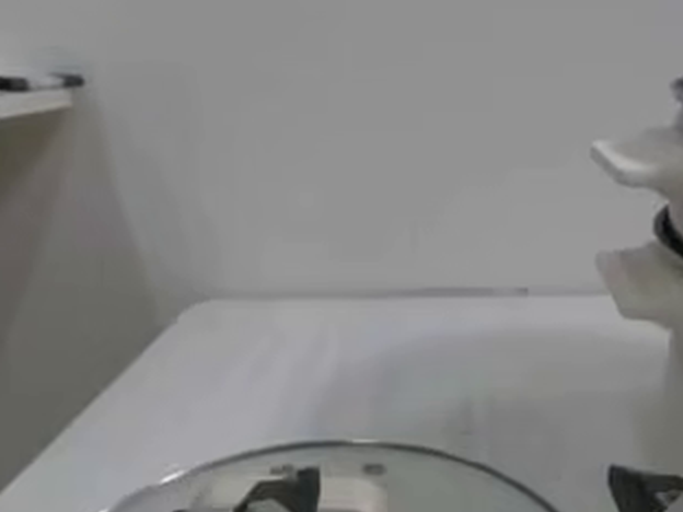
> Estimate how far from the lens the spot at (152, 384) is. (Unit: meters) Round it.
Approximately 0.57 m.
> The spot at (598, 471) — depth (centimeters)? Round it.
Approximately 40 cm.
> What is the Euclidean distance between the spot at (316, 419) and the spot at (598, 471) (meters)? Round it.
Approximately 0.19 m.
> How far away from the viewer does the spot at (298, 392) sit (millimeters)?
Approximately 534 mm.
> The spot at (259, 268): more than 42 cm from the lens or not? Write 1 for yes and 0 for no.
1
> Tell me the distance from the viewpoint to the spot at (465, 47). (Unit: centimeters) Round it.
Approximately 64 cm.
